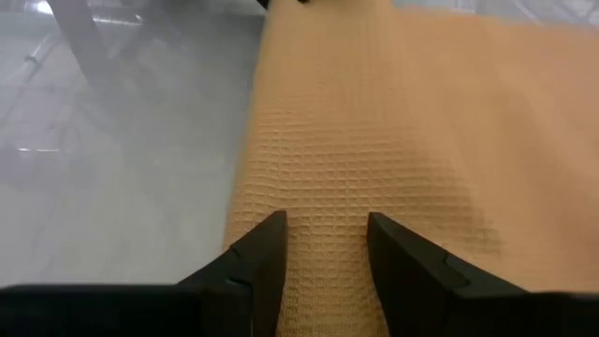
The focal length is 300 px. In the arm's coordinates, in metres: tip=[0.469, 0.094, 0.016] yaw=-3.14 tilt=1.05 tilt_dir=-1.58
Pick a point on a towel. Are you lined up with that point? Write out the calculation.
Towel: pixel (393, 112)
Going straight down, the gripper lands at: (328, 232)
Gap right in the image ≈ 0.035 m
Gap up in the image ≈ 0.063 m
Image right, in the arm's axes = (cos(yaw), sin(yaw)) = (cos(-3.14), sin(-3.14)) = (-1.000, -0.002)
Image up, in the arm's axes = (-sin(yaw), cos(yaw)) = (0.002, -1.000)
Move = gap right * image right + gap up * image up = 0.035 * (-1.000, -0.002) + 0.063 * (0.002, -1.000) = (-0.035, -0.063) m
New position = tip + move = (0.469, 0.094) + (-0.035, -0.063) = (0.434, 0.031) m
Distance to move = sqrt((-0.035)^2 + (-0.063)^2) = 0.072 m
Lined up (within 0.02 m)? 0.072 >= 0.02, so no
